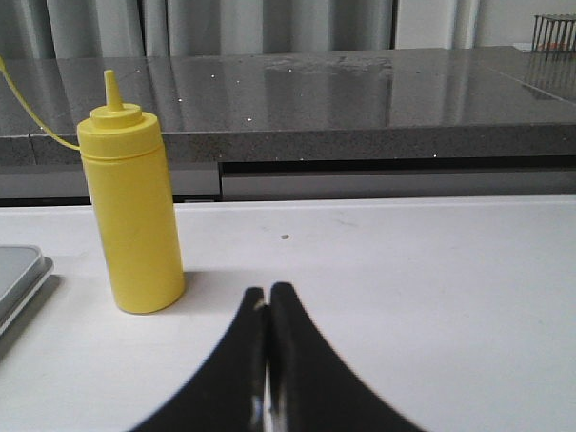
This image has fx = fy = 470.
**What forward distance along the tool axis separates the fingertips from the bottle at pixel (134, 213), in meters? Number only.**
0.233

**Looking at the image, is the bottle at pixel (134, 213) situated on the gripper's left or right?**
left

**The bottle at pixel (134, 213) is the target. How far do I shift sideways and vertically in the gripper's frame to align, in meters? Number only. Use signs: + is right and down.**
-0.107, 0.070

